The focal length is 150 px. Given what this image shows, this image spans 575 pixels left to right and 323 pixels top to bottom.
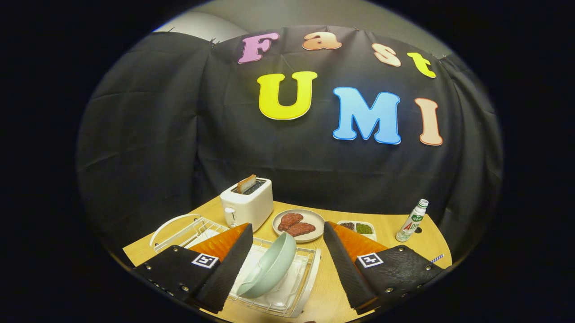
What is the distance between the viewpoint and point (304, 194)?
29.86 inches

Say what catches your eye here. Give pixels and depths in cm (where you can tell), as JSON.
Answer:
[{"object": "table", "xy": [386, 224], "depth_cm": 50.7}, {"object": "plate", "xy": [269, 269]}]

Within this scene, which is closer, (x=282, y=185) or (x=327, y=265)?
(x=327, y=265)

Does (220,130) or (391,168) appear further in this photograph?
(220,130)

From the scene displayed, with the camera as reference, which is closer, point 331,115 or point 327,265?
point 327,265

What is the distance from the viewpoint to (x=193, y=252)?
0.213ft

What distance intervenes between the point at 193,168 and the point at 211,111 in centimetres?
42.8

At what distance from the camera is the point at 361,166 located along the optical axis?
667 mm

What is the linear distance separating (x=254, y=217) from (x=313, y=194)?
1.229ft

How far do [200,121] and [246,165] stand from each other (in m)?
0.470

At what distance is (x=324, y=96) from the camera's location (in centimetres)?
63.0

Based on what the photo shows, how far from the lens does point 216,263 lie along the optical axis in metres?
0.061

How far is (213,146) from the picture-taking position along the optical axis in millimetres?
797

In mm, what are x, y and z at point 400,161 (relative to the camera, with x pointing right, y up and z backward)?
(553, 36, -611)

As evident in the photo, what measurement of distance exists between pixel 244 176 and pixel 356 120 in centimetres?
69.1

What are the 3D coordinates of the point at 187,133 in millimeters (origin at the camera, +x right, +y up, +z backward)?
(-648, 243, -715)

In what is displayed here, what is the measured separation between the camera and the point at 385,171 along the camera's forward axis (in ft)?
2.109

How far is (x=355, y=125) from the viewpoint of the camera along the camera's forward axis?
633mm
